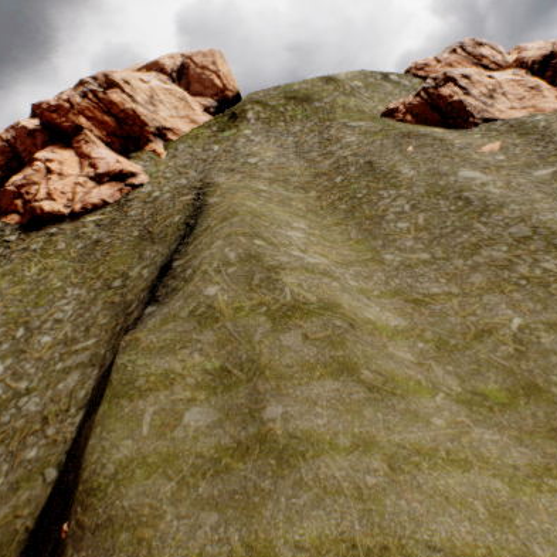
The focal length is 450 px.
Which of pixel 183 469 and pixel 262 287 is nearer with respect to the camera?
pixel 183 469

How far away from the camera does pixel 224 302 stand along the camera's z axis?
69.7 ft

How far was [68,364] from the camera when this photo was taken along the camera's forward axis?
97.3 ft

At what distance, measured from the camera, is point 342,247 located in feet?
90.9

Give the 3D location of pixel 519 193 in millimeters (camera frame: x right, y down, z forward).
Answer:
(15756, -5576, 27646)

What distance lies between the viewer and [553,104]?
38213 millimetres

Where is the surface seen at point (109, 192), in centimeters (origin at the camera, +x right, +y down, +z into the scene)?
(-1723, -927, 4823)

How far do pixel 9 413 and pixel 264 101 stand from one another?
149ft

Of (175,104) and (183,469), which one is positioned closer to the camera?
(183,469)

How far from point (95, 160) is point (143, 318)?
33.9 metres

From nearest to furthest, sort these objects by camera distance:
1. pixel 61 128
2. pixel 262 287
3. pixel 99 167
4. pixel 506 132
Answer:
pixel 262 287 < pixel 506 132 < pixel 99 167 < pixel 61 128

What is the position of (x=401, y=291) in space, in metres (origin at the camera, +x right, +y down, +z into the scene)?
(6.33, 0.55, 22.87)

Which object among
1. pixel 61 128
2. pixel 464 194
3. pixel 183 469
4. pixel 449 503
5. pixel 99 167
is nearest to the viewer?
pixel 449 503

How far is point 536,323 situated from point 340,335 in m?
8.68

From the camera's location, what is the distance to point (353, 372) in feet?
56.8

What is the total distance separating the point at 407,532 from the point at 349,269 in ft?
47.5

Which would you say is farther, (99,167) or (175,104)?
(175,104)

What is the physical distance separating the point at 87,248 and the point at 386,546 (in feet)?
121

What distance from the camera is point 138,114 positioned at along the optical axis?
54235 mm

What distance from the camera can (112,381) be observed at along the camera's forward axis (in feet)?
62.6

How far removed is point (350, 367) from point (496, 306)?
8347 millimetres

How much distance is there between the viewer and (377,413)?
15.7 meters

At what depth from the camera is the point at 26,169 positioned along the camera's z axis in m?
52.3
